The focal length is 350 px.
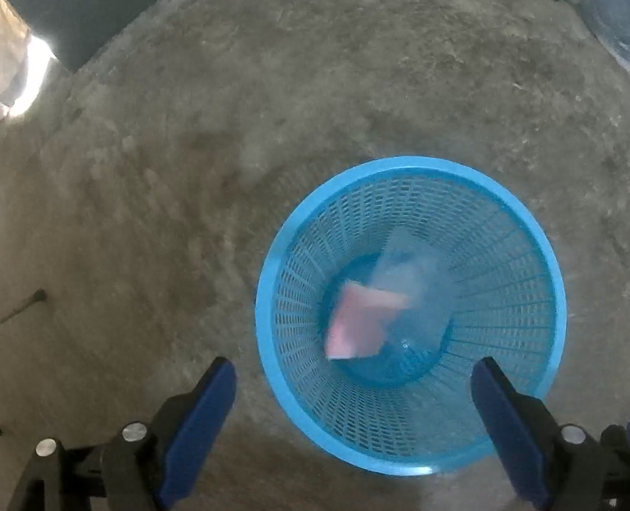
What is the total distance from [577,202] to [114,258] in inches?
28.83

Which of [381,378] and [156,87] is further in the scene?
[156,87]

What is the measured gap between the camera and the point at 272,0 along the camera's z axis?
1.811ft

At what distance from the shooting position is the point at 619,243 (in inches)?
16.83

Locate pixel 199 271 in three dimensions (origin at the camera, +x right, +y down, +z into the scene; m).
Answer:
(-0.153, 0.020, 0.439)

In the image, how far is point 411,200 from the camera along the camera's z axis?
0.279m

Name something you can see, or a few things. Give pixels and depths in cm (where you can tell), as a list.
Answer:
- grey concrete floor (293, 94): 49.3 cm
- pink mesh sponge (357, 323)
- round blue mesh basket (512, 228)
- clear plastic container (413, 273)

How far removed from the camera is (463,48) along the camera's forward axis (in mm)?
511

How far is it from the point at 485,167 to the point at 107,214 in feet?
1.897

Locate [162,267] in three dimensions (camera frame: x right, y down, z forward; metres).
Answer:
(-0.210, 0.014, 0.442)

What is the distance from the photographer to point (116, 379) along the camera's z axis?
1.354 feet

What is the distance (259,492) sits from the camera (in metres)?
0.378

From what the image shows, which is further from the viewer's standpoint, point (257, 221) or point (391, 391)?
point (257, 221)

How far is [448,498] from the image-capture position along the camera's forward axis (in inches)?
14.40

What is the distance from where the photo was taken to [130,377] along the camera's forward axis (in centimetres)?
41.3

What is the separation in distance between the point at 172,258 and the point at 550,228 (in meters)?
0.553

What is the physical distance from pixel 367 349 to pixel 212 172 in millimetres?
320

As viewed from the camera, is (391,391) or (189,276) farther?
(189,276)
